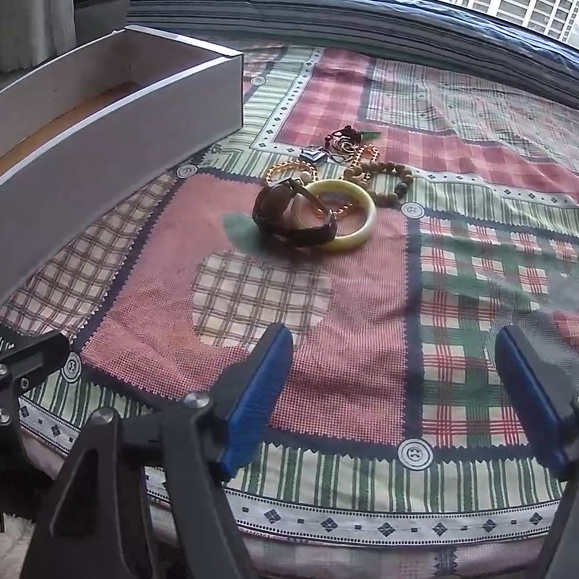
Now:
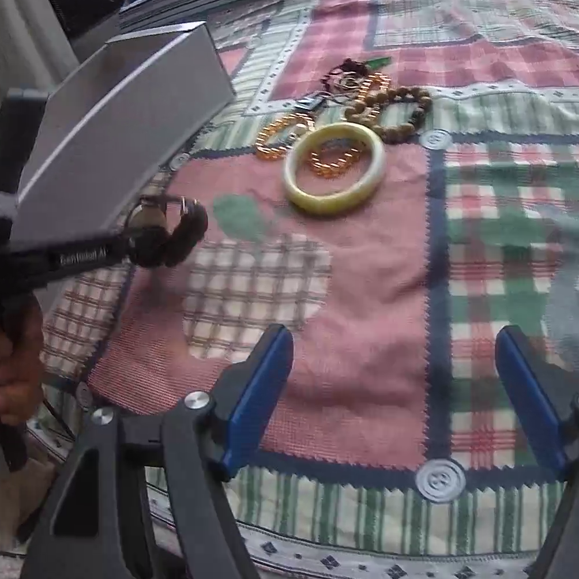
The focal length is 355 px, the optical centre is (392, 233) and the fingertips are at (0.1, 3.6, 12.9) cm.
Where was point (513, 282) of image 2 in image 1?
[464, 321]
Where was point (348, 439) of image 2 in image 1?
[344, 419]
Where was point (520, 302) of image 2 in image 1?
[469, 335]
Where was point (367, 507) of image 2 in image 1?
[361, 473]
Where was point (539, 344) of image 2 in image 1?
[482, 364]
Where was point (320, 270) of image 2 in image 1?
[322, 291]
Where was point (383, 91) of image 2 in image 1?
[374, 161]
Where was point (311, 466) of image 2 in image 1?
[314, 441]
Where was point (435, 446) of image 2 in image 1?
[410, 428]
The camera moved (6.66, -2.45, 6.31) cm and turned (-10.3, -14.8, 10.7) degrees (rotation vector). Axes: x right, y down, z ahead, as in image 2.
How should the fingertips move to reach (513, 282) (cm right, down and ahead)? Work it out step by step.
Match in image 1: (464, 321)
Lens distortion: small
With the camera's turn undone = (464, 321) rotated by (10.3, 14.8, -10.7) degrees = (574, 236)
Disparity in x = 574 − 513 = 61 px
Pixels from centre = 574 − 392 = 182 px
Depth = (focal length × move right − pixels from centre × move ahead) / disparity = (355 × 6.66 − 182 × 6.31) / 61 = (2364.3 − 1148.42) / 61 = 1215.88 / 61 = 19.9 cm
Right of the camera ≈ 7.1 cm
Down from the camera ≈ 2.9 cm
From the fingertips = (right, down, depth) − fingertips = (7.1, 2.9, 19.9) − (0.1, 3.6, 12.9) = (7.0, -0.7, 7.0) cm
Between the fingers? no
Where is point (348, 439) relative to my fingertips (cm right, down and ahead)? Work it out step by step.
Match in image 1: (344, 419)
Lens distortion: noticeable, but triangulation still works here
With the camera's turn undone = (344, 419) rotated by (10.3, 14.8, -10.7) degrees = (464, 342)
Disparity in x = 464 − 348 = 116 px
Pixels from centre = 464 − 392 = 72 px
Depth = (focal length × move right − pixels from centre × move ahead) / disparity = (355 × 6.66 − 72 × 6.31) / 116 = (2364.3 − 454.32) / 116 = 1909.98 / 116 = 16.5 cm
Right of the camera ≈ -2.3 cm
Down from the camera ≈ 10.9 cm
From the fingertips = (right, down, depth) − fingertips = (-2.3, 10.9, 16.5) − (0.1, 3.6, 12.9) = (-2.4, 7.3, 3.6) cm
Between the fingers? no
